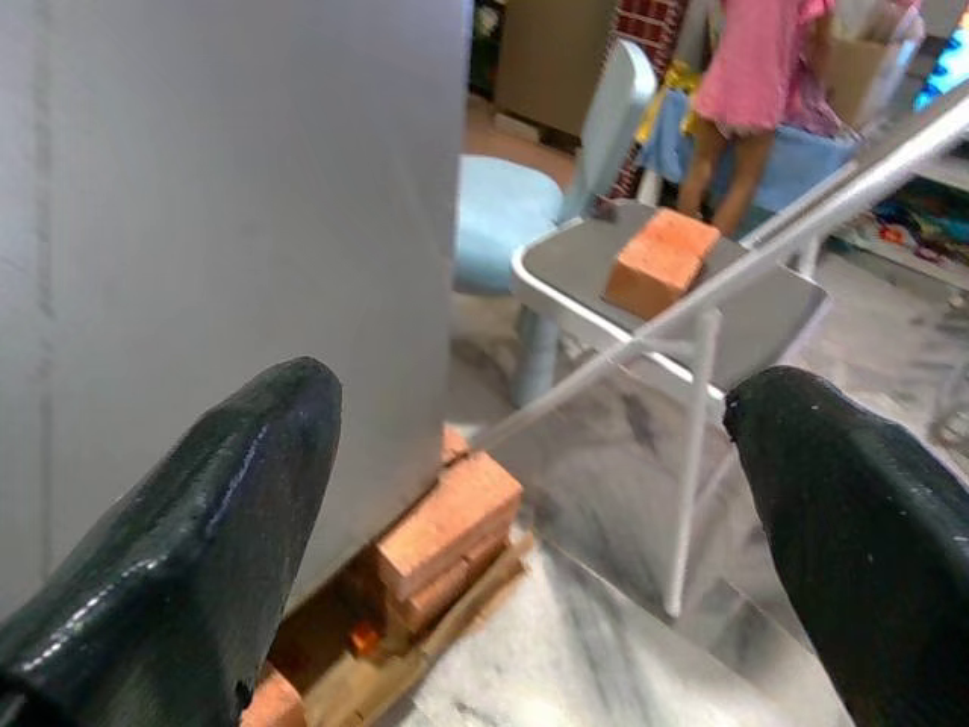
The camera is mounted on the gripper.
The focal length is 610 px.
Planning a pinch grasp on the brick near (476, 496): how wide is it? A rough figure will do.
9 centimetres
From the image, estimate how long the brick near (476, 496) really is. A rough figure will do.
21 centimetres
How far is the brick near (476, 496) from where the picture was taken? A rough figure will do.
81 centimetres
